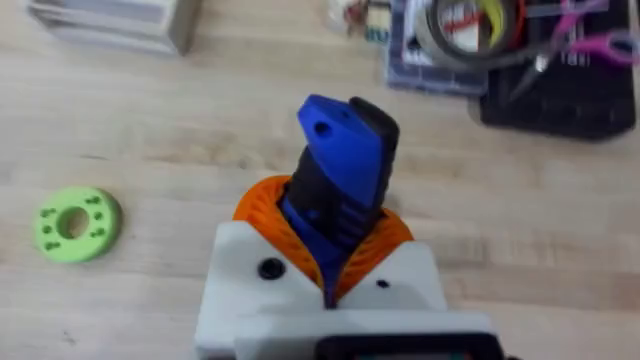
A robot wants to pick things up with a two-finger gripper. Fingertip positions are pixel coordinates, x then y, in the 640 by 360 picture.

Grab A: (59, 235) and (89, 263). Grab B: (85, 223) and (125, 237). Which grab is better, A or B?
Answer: B

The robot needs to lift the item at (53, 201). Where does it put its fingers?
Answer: [[67, 271], [81, 227]]

